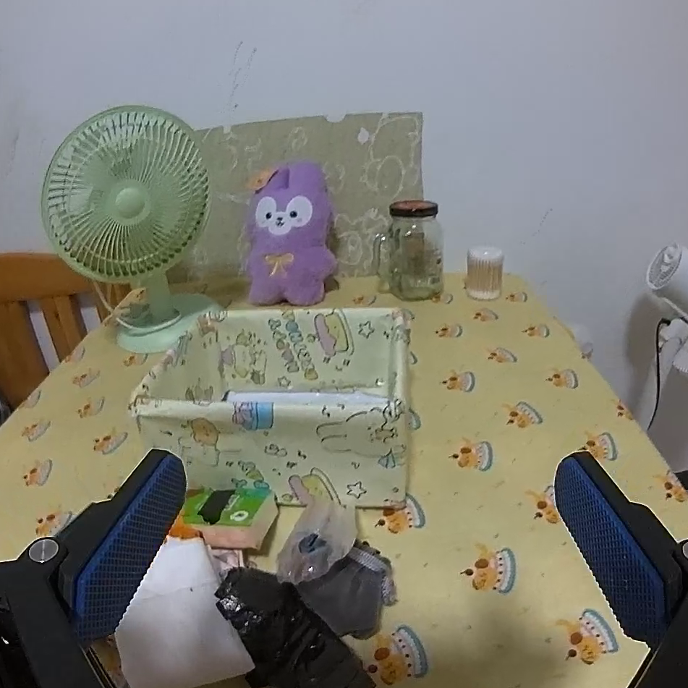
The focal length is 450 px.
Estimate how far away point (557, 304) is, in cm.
79.7
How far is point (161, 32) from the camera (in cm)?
57.5
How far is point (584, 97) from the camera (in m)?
0.63
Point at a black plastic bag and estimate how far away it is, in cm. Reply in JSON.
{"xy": [299, 656], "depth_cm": 18.0}
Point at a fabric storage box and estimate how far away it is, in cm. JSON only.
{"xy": [247, 369], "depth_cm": 42.9}
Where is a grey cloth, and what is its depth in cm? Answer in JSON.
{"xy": [351, 594], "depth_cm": 21.8}
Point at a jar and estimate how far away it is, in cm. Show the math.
Position in the image: (407, 255)
Edges: (407, 200), (409, 299)
Apparent size = sqrt((409 - 407)^2 + (299 - 200)^2) = 99 px
Real size: about 14.8 cm
Depth = focal length * real size / apparent size = 450 * 14.8 / 99 = 67.3 cm
